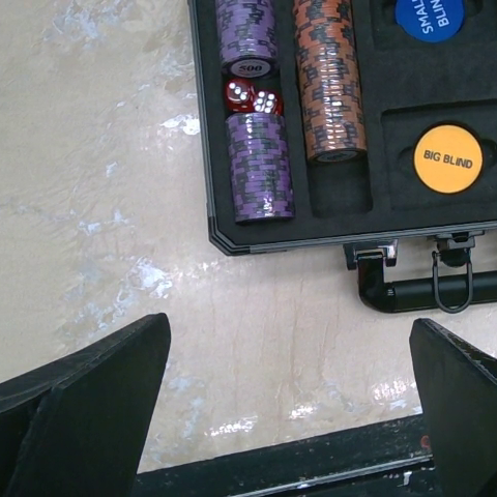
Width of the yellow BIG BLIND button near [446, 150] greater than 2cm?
Yes.
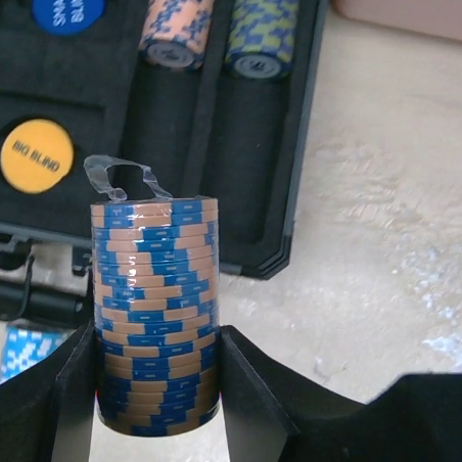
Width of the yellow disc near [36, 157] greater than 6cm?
No.
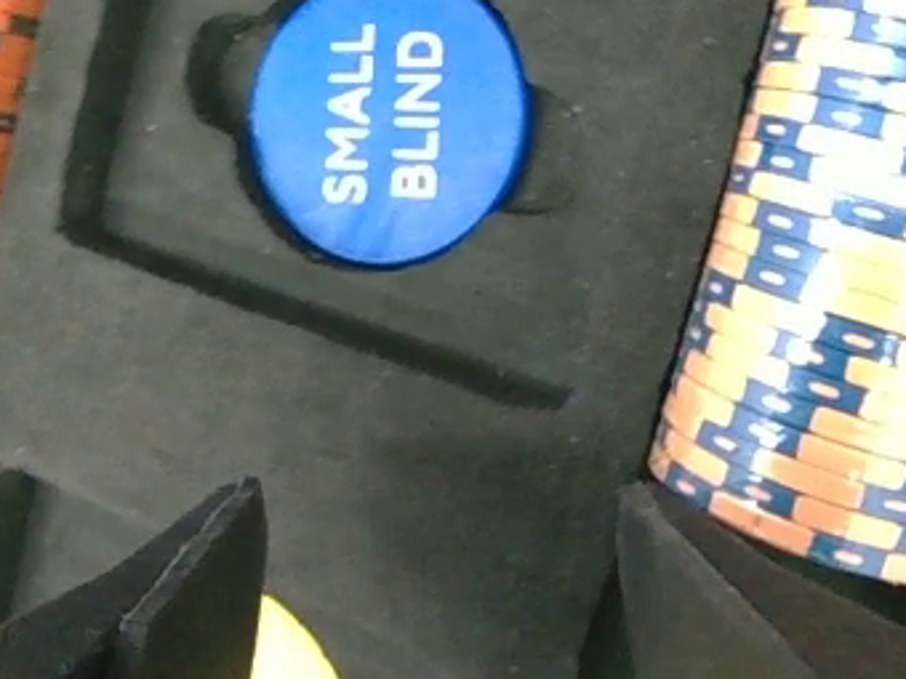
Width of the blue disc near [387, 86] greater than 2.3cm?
Yes.
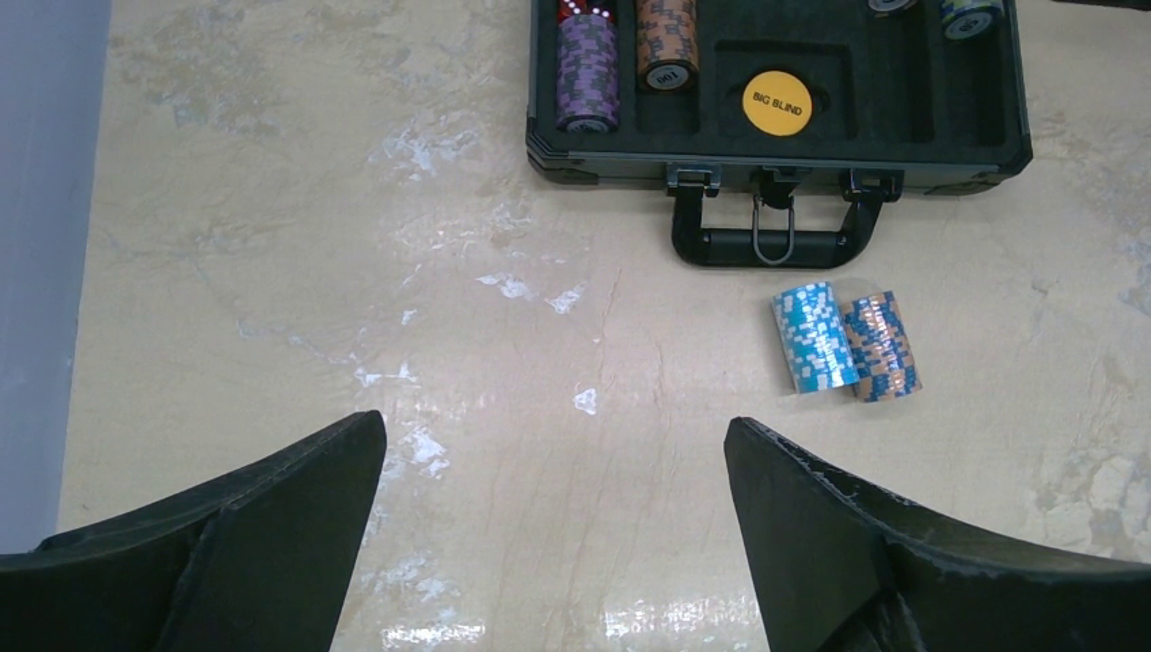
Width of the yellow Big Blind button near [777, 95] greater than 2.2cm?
Yes.
